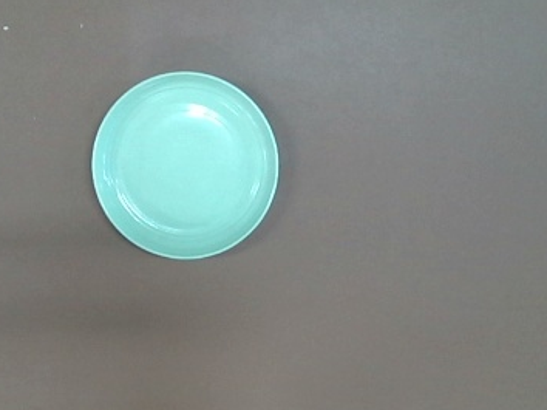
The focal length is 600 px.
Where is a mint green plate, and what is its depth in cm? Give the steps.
Location: (183, 149)
Edges: (91, 166), (277, 166)
Span in pixels = 277 - 91 = 186 px
True span ~ 19.8 cm
Distance = focal length * true span / span in pixels = 600 * 19.8 / 186 = 63.9 cm
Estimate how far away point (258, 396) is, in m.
0.713
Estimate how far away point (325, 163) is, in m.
0.656
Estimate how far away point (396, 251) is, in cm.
67.3
